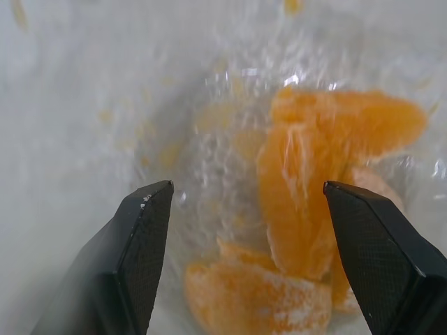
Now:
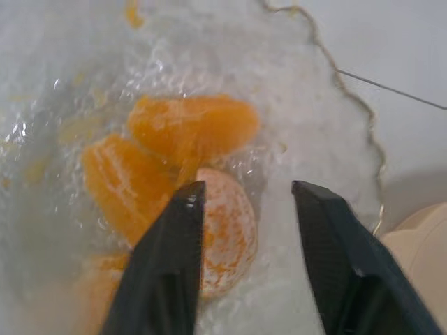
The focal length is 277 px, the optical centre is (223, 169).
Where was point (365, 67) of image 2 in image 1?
out of view
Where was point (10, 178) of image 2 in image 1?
[146, 159]
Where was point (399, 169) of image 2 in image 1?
out of view
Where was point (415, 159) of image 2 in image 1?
out of view
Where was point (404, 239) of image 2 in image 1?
out of view
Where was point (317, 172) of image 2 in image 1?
out of view
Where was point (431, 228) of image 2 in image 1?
out of view
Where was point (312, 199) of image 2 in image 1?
on the gripper
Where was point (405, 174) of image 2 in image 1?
out of view
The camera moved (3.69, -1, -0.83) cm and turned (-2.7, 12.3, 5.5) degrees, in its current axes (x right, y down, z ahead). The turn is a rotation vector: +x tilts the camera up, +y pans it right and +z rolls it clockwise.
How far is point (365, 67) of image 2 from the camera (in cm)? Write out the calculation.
In image 1: out of view, so can't triangulate
Estimated depth ≈ 17.9 cm
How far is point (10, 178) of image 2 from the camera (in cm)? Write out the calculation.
In image 1: (146, 159)
Lens distortion: too large to triangulate
Estimated depth ≈ 13.0 cm
